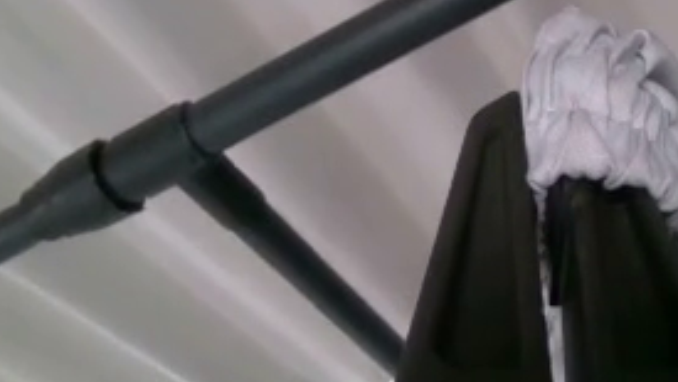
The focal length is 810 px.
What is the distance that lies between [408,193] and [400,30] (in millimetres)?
927

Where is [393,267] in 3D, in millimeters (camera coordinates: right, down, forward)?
(94, 123, 1328)

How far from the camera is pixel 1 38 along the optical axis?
3.152ft

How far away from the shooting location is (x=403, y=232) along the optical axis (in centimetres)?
129.2

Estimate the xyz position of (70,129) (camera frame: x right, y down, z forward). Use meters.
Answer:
(-0.331, -0.080, 1.071)

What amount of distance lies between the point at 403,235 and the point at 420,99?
26.8cm

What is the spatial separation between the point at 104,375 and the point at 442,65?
777 millimetres

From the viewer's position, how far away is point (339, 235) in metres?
1.257

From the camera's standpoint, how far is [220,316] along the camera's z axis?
4.533 ft

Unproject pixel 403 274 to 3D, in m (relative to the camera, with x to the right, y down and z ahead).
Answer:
(0.111, 0.137, 1.343)

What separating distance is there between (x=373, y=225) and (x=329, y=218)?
0.077 meters

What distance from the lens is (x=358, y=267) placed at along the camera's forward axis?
51.17 inches

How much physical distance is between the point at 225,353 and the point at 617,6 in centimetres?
87.5

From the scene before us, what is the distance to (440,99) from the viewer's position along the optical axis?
1.118 meters

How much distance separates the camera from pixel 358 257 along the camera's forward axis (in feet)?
4.243

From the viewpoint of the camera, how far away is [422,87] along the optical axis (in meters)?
1.102

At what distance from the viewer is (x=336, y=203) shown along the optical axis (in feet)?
4.004
